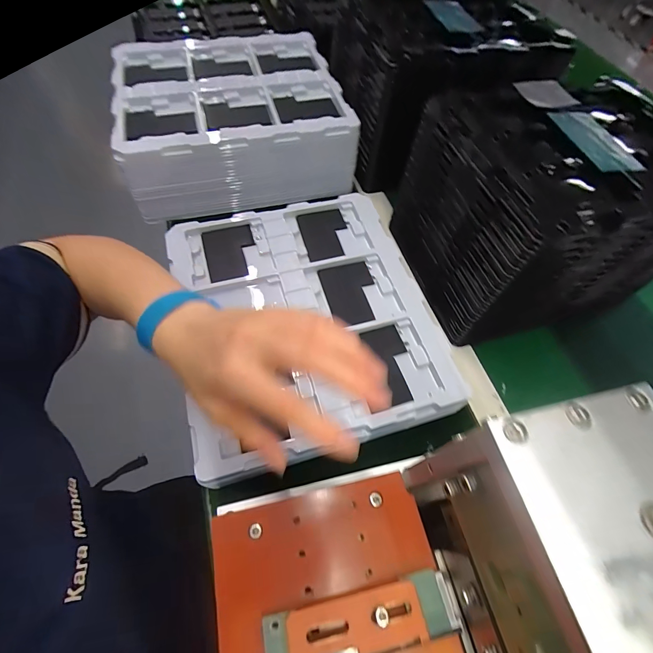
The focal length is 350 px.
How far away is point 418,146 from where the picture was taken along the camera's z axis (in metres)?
0.418

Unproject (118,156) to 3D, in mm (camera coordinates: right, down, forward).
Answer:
(-259, -213, 439)

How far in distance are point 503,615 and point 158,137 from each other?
54.0 cm

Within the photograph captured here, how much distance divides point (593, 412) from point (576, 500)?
1.52 inches

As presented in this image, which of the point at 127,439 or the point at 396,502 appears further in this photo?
the point at 127,439

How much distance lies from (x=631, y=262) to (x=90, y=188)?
2.269 feet

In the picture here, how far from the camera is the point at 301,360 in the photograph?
19.0 centimetres

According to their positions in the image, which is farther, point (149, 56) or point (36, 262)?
point (149, 56)

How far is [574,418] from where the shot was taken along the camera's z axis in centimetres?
14.6

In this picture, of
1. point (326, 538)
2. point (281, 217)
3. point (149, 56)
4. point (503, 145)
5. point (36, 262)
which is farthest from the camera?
point (149, 56)

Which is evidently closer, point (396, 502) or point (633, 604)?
point (633, 604)

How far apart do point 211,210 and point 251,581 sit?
1.514 feet

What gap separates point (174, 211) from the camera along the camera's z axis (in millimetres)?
506

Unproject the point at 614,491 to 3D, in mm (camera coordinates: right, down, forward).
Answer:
(109, 62, 133)

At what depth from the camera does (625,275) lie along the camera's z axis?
15.96 inches

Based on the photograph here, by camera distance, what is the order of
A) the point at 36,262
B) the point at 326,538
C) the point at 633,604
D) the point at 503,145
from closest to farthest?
the point at 633,604, the point at 326,538, the point at 36,262, the point at 503,145

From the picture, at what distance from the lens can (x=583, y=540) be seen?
12.4 cm

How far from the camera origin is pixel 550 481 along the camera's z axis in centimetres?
13.3

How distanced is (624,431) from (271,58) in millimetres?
747

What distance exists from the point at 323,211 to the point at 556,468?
43.2 cm

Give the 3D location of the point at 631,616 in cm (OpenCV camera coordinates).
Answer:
(9.8, 9.3, 11.3)

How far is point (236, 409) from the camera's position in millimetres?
208

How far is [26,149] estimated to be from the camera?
47.0cm
